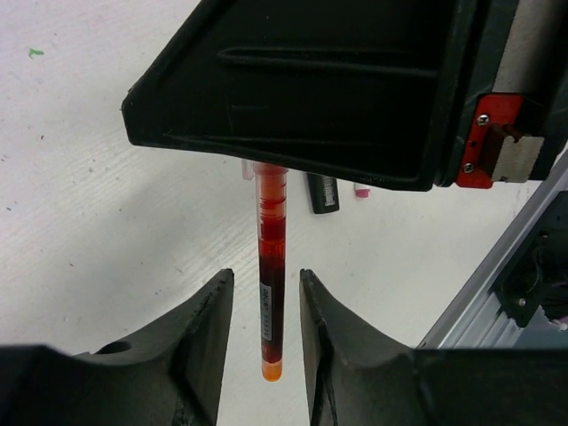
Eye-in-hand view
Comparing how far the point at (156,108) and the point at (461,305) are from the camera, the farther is the point at (461,305).
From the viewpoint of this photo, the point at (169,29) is 24.6 cm away.
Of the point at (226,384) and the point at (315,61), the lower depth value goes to the point at (315,61).
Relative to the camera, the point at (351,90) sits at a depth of 7.6 cm.
